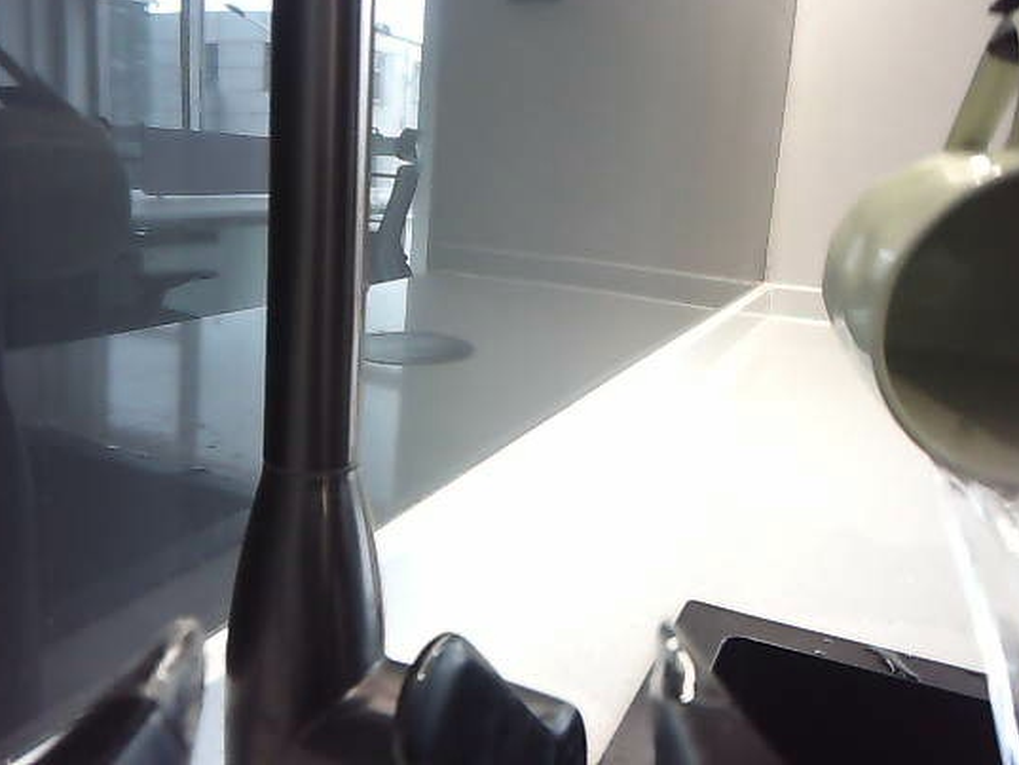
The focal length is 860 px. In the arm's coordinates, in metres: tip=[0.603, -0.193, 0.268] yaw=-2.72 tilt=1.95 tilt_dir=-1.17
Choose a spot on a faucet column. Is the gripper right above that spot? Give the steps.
Faucet column: pixel (314, 291)
Where the gripper would land: below the image
Gap right in the image ≈ -0.034 m
Gap up in the image ≈ 0.106 m
Image right, in the arm's axes = (cos(yaw), sin(yaw)) = (cos(-2.72), sin(-2.72)) = (-0.912, -0.409)
Image up, in the arm's axes = (-sin(yaw), cos(yaw)) = (0.409, -0.912)
Move = gap right × image right + gap up × image up = -0.034 × (-0.912, -0.409) + 0.106 × (0.409, -0.912) = (0.074, -0.083) m
New position = tip + move = (0.603, -0.193) + (0.074, -0.083) = (0.677, -0.276) m
Length of the move = √(0.074² + (-0.083)²) = 0.111 m
Lined up (within 0.02 m)? 0.111 ≥ 0.02, so no
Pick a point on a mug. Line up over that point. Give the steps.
Mug: pixel (987, 312)
Where the gripper would land: below the image
Gap right in the image ≈ 0.167 m
Gap up in the image ≈ 0.194 m
Image right, in the arm's axes = (cos(yaw), sin(yaw)) = (cos(-2.72), sin(-2.72)) = (-0.912, -0.409)
Image up, in the arm's axes = (-sin(yaw), cos(yaw)) = (0.409, -0.912)
Move = gap right × image right + gap up × image up = 0.167 × (-0.912, -0.409) + 0.194 × (0.409, -0.912) = (-0.073, -0.245) m
New position = tip + move = (0.603, -0.193) + (-0.073, -0.245) = (0.530, -0.438) m
Length of the move = √((-0.073)² + (-0.245)²) = 0.256 m
Already lined up (within 0.02 m)? 0.256 ≥ 0.02, so no
